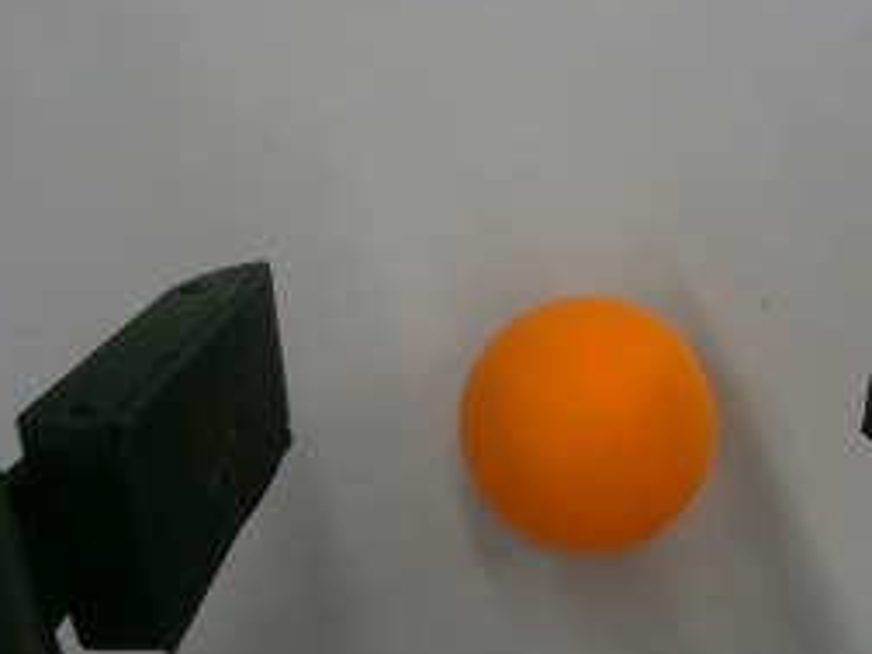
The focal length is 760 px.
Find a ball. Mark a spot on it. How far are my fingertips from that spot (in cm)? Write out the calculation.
Where the fingertips would meet: at (584, 361), depth ≈ 11.2 cm
Ball: at (583, 423), depth ≈ 11.0 cm
Forward = object depth − fingertip depth = 11.0 − 11.2 = -0.2 cm
Right of the fingertips ≈ 0.0 cm
Down from the fingertips ≈ 0.9 cm
Distance = √(forward² + right² + down²) = √((-0.2)² + 0.0² + 0.9²) = 0.9 cm
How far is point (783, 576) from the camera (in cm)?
13.4
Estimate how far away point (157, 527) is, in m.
0.069
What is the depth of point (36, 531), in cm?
6.6
